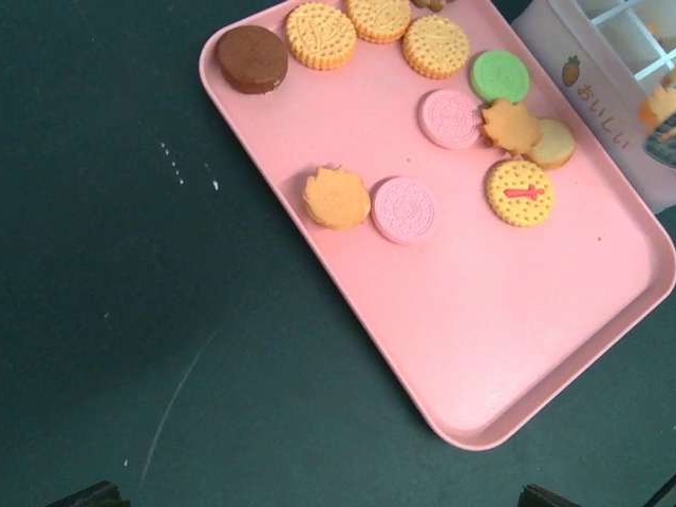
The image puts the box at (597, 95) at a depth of 32.2 cm.
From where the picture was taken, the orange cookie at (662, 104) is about 25.6 cm away.
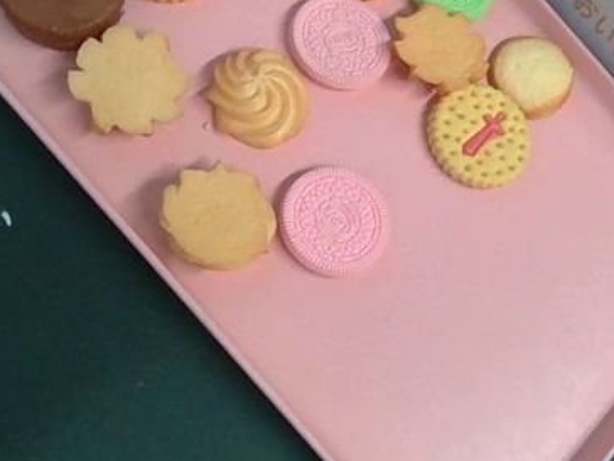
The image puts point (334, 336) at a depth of 28.0 cm.
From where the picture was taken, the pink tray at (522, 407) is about 28.9 cm away.
